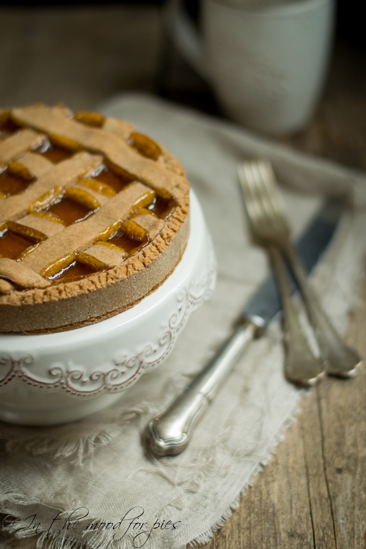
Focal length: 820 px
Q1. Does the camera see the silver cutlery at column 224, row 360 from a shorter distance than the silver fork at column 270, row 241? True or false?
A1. true

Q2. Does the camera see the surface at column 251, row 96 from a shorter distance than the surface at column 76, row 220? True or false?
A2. false

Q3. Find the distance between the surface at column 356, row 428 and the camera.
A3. 45.1 centimeters

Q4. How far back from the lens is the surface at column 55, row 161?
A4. 45.4 centimeters

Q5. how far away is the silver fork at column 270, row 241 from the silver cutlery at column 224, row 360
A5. 11.4 centimeters

